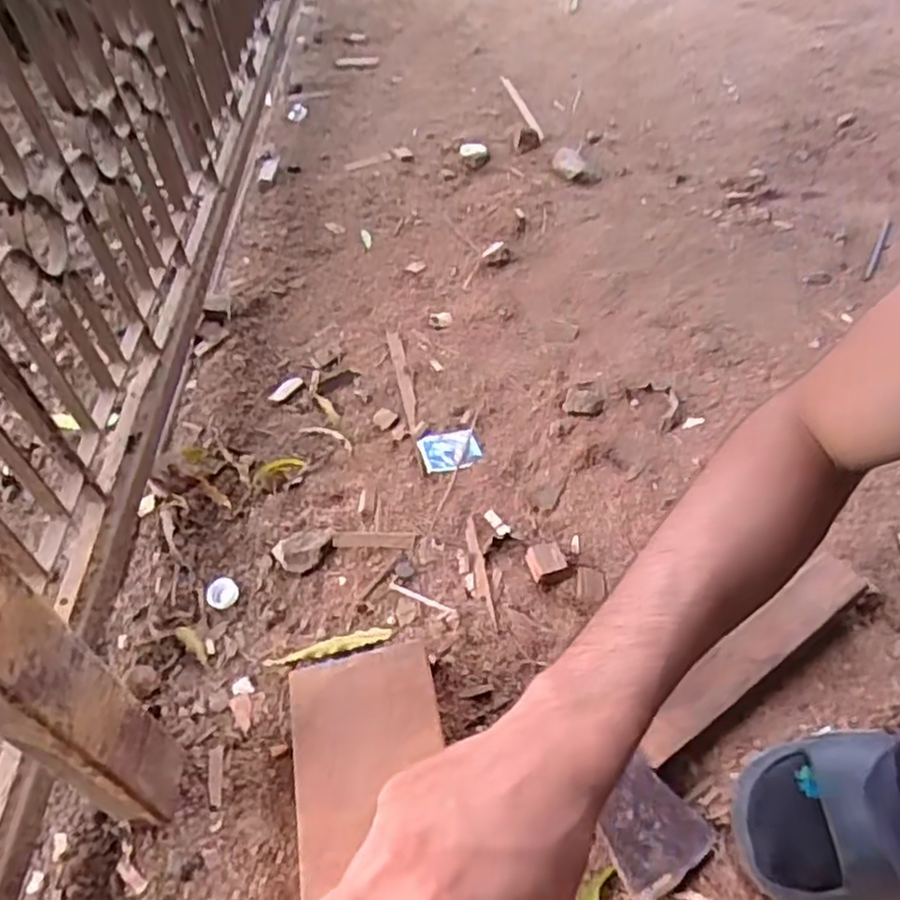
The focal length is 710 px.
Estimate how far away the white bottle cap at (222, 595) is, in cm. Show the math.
Edges: (205, 593), (239, 593)
Actual size ≈ 3.5 cm
Size in pixels = 239 − 205 = 34 px
Depth = focal length × actual size ÷ size in pixels = 710 × 3.5 ÷ 34 = 73.1 cm
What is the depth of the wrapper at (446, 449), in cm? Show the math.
Edges: (419, 456), (481, 447)
Actual size ≈ 7.3 cm
Size in pixels = √((481 − 419)² + (456 − 447)²) = 63 px
Depth = focal length × actual size ÷ size in pixels = 710 × 7.3 ÷ 63 = 82.3 cm
